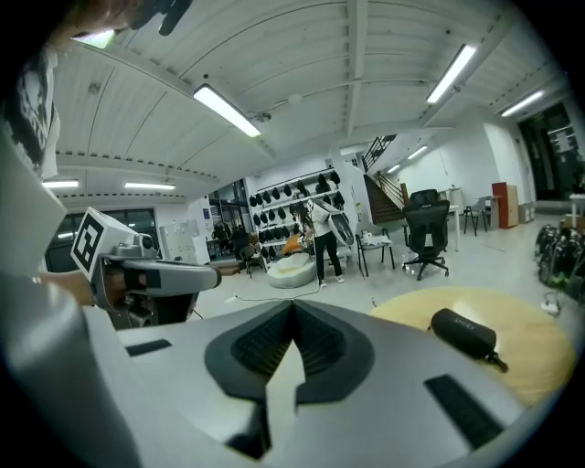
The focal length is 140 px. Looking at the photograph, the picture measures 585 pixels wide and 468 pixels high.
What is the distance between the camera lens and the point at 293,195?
277.1 cm

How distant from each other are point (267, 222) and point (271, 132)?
6.137ft

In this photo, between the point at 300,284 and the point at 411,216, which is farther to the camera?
the point at 300,284

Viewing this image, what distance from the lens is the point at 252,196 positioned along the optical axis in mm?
2947

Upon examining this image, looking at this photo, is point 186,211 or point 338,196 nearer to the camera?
point 338,196

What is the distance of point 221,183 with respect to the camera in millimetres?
3840

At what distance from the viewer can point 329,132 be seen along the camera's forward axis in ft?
9.050

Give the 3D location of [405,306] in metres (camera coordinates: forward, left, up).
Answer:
(0.310, -0.339, -0.228)

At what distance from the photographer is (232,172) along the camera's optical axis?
368.1cm

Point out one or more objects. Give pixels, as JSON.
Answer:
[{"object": "dark case", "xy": [463, 334]}]

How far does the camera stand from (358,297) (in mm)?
1452

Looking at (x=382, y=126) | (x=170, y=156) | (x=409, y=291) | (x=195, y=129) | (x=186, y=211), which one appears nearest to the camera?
(x=409, y=291)

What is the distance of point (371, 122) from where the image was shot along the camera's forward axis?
2.369 metres

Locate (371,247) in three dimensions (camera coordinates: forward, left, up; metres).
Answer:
(1.810, -1.151, -0.244)

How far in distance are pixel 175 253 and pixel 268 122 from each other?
4.355 meters

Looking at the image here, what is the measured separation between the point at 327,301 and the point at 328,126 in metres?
3.279

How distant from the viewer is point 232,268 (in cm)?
340.2

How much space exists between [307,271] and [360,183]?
150.52 inches
